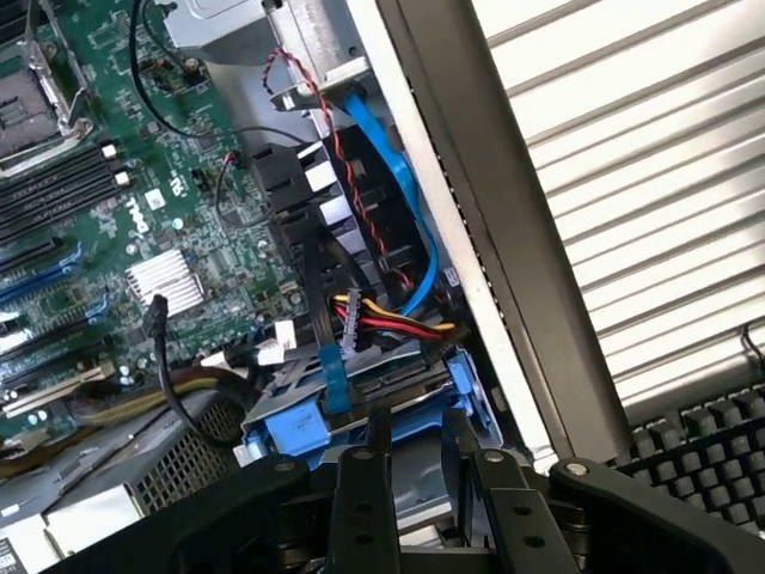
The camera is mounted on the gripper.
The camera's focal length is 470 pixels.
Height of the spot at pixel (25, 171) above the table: 0.03m.
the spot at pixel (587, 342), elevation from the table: 0.18m.
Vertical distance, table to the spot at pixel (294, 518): 0.29m.
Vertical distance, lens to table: 0.38m.
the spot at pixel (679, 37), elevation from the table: 0.00m.
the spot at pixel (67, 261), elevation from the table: 0.04m.
